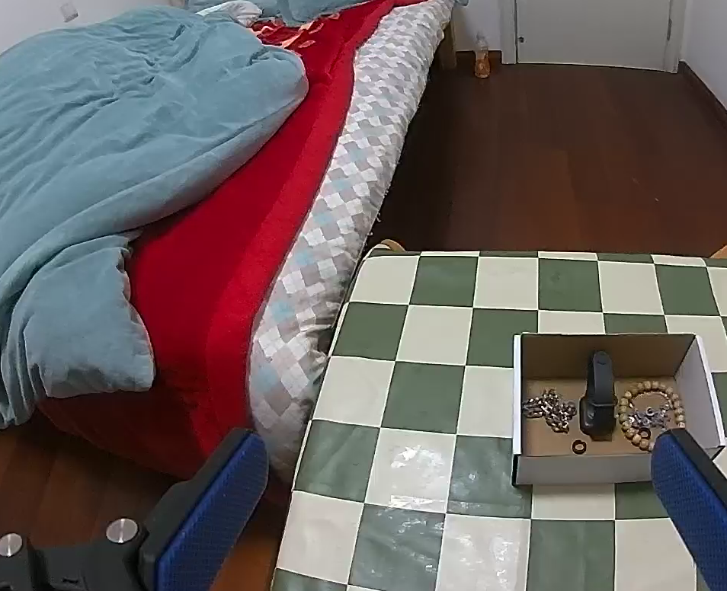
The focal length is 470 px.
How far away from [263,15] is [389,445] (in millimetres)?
1949

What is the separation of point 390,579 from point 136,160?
65.8cm

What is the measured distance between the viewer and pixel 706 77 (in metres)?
1.500

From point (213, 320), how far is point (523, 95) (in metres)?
1.777

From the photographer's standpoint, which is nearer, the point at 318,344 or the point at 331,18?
the point at 318,344

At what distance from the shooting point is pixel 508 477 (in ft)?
1.254

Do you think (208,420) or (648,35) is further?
(648,35)

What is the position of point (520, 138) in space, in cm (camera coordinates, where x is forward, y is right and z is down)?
(156.7, 55.5, -58.0)

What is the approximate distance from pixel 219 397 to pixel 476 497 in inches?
12.19

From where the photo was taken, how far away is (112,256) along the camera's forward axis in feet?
1.779

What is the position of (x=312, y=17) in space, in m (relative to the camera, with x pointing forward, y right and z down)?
(1.564, -0.241, -1.056)

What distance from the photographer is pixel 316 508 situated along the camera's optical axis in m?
0.405

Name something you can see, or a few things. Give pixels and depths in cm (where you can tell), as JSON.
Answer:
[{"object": "small dark ring", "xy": [580, 446]}, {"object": "silver chain", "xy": [549, 408]}, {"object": "wooden bead bracelet", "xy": [648, 414]}, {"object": "black watch band", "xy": [599, 399]}, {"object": "white cardboard box", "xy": [709, 388], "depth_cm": 31.1}, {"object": "bed", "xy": [149, 204], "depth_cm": 62.9}]

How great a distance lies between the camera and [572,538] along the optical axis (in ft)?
1.077

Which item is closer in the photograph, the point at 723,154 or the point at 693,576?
the point at 693,576

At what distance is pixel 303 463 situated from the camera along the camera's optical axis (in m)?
0.441

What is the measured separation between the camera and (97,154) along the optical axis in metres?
0.646

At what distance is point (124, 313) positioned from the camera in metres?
0.505
